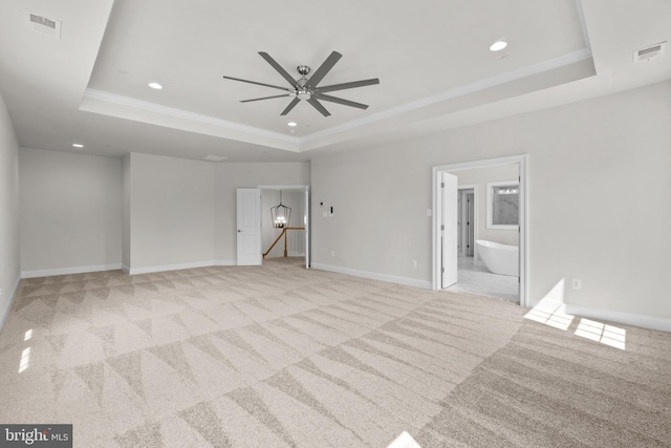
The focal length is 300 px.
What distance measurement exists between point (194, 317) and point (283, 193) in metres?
8.42

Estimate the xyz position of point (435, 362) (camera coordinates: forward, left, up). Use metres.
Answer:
(2.66, -0.89, -1.23)

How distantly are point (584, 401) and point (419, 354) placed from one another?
1.19 m

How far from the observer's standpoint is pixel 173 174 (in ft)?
24.4

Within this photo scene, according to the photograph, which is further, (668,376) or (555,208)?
(555,208)

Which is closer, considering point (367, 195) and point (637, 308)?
point (637, 308)

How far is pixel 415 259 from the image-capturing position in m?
5.60

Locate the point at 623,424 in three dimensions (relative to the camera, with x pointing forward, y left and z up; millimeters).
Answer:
(1870, -1794, -1248)

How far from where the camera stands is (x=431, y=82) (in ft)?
12.8

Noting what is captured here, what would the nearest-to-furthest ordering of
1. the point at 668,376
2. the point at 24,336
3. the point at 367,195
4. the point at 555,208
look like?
the point at 668,376 < the point at 24,336 < the point at 555,208 < the point at 367,195

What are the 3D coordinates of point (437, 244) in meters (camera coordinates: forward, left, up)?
(5.27, -1.80, -0.37)

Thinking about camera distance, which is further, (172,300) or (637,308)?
(172,300)

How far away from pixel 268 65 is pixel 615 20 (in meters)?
3.12

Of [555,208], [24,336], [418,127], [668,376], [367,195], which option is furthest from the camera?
[367,195]

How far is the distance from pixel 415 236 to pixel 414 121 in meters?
2.07

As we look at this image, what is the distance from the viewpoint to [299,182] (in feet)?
26.9

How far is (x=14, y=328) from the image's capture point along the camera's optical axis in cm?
344

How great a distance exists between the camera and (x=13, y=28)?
7.64 ft

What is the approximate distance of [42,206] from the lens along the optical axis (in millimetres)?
6602

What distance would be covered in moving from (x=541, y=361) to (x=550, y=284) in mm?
1814

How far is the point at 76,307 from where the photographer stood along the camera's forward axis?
4.29 meters

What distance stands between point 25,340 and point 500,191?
9.48m

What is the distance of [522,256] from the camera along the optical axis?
14.1 feet
